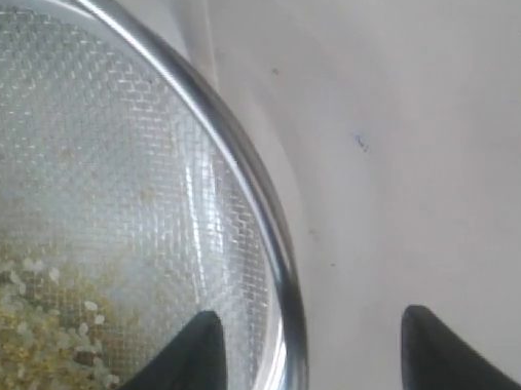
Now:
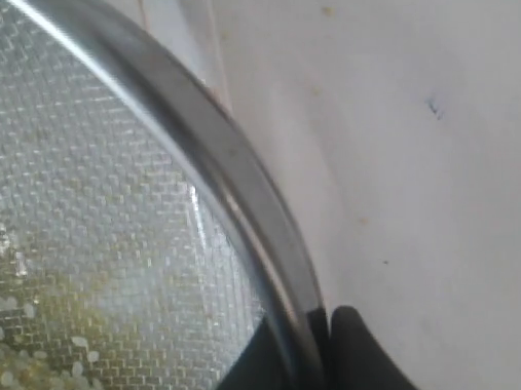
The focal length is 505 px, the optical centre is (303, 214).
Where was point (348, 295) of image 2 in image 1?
[305, 292]
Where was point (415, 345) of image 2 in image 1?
[360, 330]
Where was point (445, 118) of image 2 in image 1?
[371, 150]
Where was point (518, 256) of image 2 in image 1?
[435, 254]
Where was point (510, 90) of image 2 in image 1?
[418, 128]
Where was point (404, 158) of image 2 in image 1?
[342, 181]
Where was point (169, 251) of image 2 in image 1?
[158, 263]
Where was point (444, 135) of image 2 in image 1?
[371, 163]
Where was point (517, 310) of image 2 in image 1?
[438, 298]
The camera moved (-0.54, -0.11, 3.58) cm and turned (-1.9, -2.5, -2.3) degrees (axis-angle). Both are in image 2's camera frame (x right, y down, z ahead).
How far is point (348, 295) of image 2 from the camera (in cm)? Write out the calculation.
Match in image 1: (305, 292)
Lens distortion: small
Without the rotation = (305, 292) rotated by (1.9, 2.5, 2.3) degrees = (324, 275)
Parallax in x = 324 - 348 = -24 px
Pixels from centre = 324 - 303 = 21 px
Depth = (focal length * move right - pixels from centre * move ahead) / parallax = (505 * (-0.54) - 21 * 3.58) / (-24) = (-272.7 - 75.18) / (-24) = -347.88 / (-24) = 14.5 cm
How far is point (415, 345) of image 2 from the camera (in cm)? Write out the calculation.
Match in image 1: (360, 330)
Lens distortion: small
Without the rotation = (360, 330) rotated by (1.9, 2.5, 2.3) degrees = (378, 316)
Parallax in x = 378 - 415 = -37 px
Pixels from centre = 378 - 303 = 75 px
Depth = (focal length * move right - pixels from centre * move ahead) / parallax = (505 * (-0.54) - 75 * 3.58) / (-37) = (-272.7 - 268.5) / (-37) = -541.2 / (-37) = 14.6 cm
